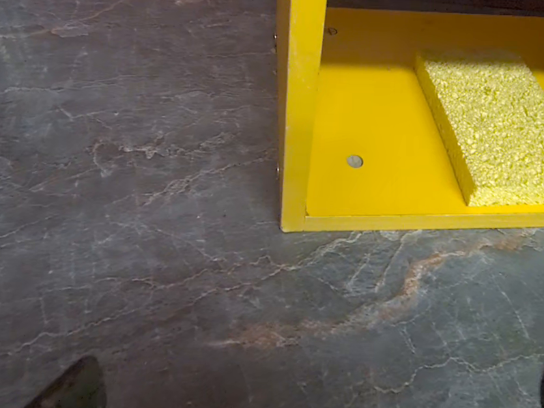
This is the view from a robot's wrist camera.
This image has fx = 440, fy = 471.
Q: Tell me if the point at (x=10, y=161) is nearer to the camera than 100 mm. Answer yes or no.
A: no
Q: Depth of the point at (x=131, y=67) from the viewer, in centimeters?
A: approx. 31.5 cm
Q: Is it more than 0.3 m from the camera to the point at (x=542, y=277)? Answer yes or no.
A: no
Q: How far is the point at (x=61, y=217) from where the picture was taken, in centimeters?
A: approx. 24.4 cm
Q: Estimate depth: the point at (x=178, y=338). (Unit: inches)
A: approx. 8.2 in
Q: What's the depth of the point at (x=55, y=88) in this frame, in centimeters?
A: approx. 30.0 cm
